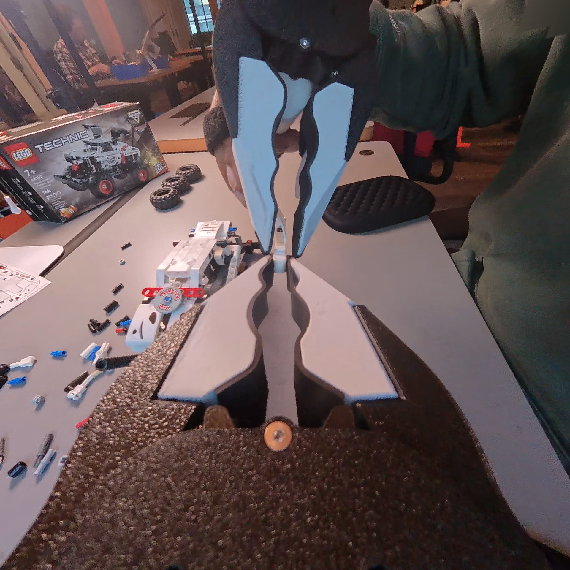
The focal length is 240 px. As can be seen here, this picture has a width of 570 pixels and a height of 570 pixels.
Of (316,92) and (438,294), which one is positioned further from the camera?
(438,294)

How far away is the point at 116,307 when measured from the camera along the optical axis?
0.307 m

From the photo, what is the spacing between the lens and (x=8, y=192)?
44.9 centimetres

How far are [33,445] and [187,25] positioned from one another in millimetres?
5705

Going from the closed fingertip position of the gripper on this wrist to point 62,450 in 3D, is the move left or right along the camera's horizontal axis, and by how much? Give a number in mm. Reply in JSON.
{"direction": "left", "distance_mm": 185}

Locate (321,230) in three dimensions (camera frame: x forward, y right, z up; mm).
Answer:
(379, 59, 86)

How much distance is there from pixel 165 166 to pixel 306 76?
22.60 inches

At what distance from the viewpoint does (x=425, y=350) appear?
0.754 feet

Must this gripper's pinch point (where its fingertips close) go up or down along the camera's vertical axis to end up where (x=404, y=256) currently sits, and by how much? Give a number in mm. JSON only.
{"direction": "up", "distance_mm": 24}

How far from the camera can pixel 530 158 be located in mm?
222

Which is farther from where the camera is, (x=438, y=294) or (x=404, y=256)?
(x=404, y=256)

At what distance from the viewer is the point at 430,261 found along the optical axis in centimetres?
31.1

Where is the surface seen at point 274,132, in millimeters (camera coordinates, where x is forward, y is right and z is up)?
(133, -6, 85)

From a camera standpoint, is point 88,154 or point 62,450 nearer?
point 62,450

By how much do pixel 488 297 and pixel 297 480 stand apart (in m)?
0.286

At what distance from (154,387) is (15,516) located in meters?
0.236

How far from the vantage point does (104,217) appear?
0.476 m

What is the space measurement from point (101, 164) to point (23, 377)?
0.431m

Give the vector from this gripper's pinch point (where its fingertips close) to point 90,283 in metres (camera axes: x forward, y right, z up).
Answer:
(0.190, -0.279, -0.012)

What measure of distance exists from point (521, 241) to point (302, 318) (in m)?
0.232

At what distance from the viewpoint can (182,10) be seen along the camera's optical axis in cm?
371.2

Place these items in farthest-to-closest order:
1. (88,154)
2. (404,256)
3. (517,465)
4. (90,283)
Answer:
1. (88,154)
2. (90,283)
3. (404,256)
4. (517,465)

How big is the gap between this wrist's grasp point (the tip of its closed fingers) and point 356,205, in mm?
278

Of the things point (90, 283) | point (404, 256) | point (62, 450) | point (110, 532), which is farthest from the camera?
point (90, 283)

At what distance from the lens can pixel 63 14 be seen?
6.997 ft

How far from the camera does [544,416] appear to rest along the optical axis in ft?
0.602

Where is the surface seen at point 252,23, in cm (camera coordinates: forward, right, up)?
(12.3, -1.7, 13.5)
